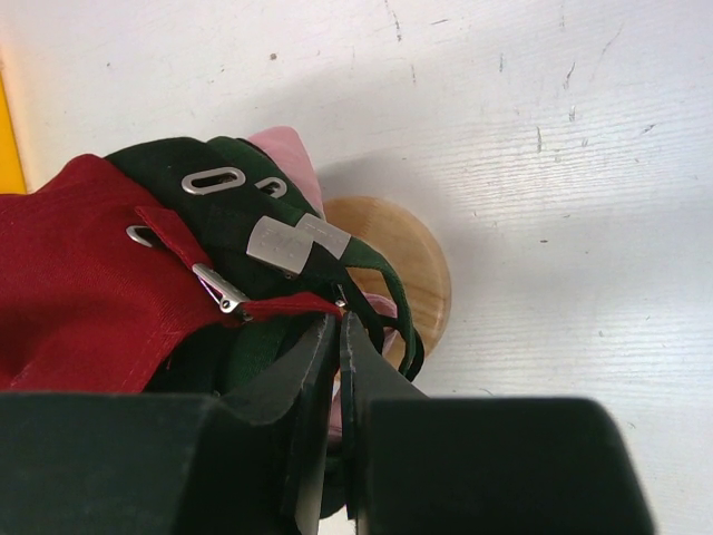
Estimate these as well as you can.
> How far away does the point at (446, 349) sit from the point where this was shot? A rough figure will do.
0.35 meters
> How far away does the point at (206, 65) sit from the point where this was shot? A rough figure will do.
0.40 meters
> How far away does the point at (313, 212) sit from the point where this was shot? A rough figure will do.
0.19 meters
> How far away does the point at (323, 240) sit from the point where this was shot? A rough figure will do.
0.18 meters
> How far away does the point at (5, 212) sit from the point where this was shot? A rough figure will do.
0.15 meters
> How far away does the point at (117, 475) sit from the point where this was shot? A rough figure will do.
0.03 meters
